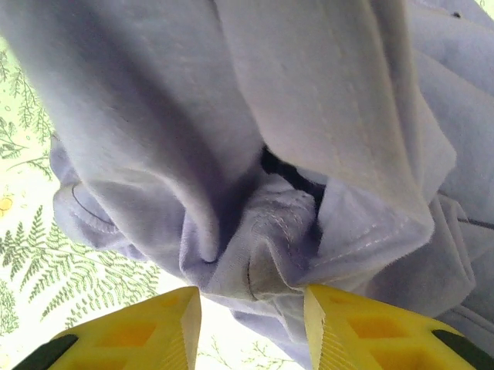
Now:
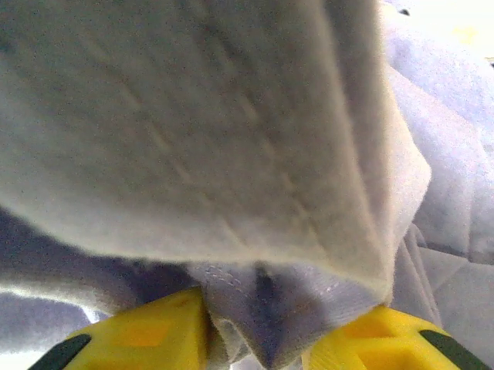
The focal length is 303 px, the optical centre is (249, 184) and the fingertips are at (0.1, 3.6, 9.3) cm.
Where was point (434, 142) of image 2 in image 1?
[480, 129]
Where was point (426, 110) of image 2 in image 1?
[472, 101]
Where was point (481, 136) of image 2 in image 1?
out of view
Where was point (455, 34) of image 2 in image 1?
out of view
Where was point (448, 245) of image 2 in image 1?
[491, 224]
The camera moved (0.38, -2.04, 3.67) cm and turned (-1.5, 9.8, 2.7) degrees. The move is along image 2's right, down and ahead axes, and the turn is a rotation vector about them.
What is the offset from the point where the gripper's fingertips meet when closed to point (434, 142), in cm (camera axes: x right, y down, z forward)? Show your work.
Same point in image 1: (480, 129)
Lens distortion: small
Corrected for the turn = (480, 129) rotated by (1.5, -9.8, -2.7) degrees = (405, 118)
Disparity in x = 405 - 434 = -29 px
Pixels from centre = 405 - 249 = 156 px
Depth = (focal length × move right - pixels from centre × move ahead) / disparity = (303 × 0.38 - 156 × 3.67) / (-29) = (115.14 - 572.52) / (-29) = -457.38 / (-29) = 15.8 cm
Right of the camera ≈ 9.8 cm
Down from the camera ≈ -2.3 cm
From the fingertips = (right, down, depth) - fingertips = (9.8, -2.3, 15.8) - (0.1, 3.6, 9.3) = (9.7, -5.9, 6.5) cm
Is that point where the fingertips would close? no
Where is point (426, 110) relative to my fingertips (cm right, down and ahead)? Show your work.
Same point in image 1: (472, 101)
Lens distortion: small
Corrected for the turn = (472, 101) rotated by (1.5, -9.8, -2.7) degrees = (398, 93)
Disparity in x = 398 - 426 = -28 px
Pixels from centre = 398 - 249 = 149 px
Depth = (focal length × move right - pixels from centre × move ahead) / disparity = (303 × 0.38 - 149 × 3.67) / (-28) = (115.14 - 546.83) / (-28) = -431.69 / (-28) = 15.4 cm
Right of the camera = (x - centre x) × depth / focal length = (426 - 249) × 15.4 / 303 = 9.0 cm
Down from the camera = (y - centre y) × depth / focal length = (110 - 184) × 15.4 / 303 = -3.8 cm
From the fingertips = (right, down, depth) - fingertips = (9.0, -3.8, 15.4) - (0.1, 3.6, 9.3) = (8.9, -7.4, 6.1) cm
Is that point where the fingertips would close? no
